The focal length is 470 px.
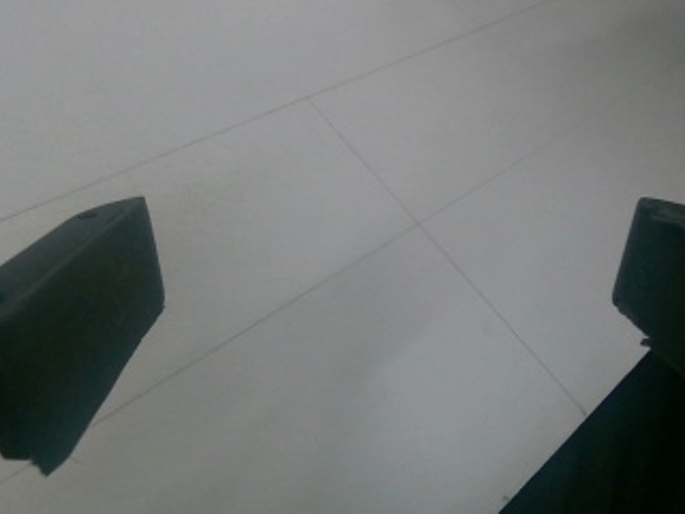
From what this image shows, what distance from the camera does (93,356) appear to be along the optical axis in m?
0.07

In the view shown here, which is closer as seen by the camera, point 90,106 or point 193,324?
point 193,324

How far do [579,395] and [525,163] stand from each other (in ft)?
0.40

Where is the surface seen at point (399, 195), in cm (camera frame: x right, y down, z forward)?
(2.8, -2.9, 22.4)

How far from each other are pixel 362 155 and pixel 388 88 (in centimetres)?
5.2

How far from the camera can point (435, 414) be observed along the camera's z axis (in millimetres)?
176

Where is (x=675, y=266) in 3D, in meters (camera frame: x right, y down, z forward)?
(0.053, 0.002, 0.071)

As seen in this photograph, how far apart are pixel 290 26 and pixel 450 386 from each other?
218mm

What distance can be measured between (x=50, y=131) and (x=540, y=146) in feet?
0.81

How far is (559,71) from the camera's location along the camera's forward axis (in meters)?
0.29

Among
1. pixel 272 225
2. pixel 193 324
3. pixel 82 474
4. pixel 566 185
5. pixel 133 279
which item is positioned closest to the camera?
pixel 133 279

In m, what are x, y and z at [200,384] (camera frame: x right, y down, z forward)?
(-0.051, 0.046, 0.169)

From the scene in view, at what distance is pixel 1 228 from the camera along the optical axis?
0.19m

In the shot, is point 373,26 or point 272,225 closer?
point 272,225

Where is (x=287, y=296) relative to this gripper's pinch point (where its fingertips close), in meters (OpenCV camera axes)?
(-0.030, 0.021, 0.083)

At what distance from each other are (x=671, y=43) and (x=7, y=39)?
41.6cm

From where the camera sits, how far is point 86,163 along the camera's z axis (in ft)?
0.68

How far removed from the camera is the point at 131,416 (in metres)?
0.16

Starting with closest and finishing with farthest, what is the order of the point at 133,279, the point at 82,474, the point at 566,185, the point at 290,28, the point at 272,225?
the point at 133,279 < the point at 82,474 < the point at 272,225 < the point at 566,185 < the point at 290,28

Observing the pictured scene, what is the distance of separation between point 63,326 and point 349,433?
12.4 centimetres

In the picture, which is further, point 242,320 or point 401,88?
point 401,88

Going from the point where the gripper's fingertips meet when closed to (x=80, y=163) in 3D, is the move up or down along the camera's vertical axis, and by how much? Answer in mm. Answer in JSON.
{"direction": "up", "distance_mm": 36}

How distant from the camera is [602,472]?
0.574ft

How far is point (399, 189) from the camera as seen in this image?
8.88 inches

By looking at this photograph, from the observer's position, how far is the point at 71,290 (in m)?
0.07

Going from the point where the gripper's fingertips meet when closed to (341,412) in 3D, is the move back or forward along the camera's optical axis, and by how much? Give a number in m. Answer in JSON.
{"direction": "forward", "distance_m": 0.064}

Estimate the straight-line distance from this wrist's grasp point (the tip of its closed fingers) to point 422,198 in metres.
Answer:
0.12
